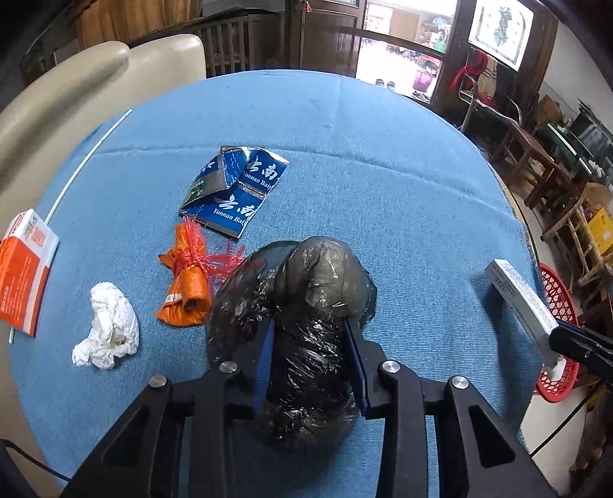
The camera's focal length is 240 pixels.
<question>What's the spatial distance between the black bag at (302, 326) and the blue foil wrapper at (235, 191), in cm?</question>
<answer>15.8 cm</answer>
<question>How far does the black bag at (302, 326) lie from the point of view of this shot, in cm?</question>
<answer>10.1 cm</answer>
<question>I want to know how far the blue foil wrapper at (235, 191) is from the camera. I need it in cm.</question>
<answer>20.9 cm</answer>
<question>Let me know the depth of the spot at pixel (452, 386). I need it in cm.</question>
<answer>6.2 cm</answer>
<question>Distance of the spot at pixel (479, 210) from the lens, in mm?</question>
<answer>226 mm</answer>
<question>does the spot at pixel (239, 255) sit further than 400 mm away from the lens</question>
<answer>no</answer>
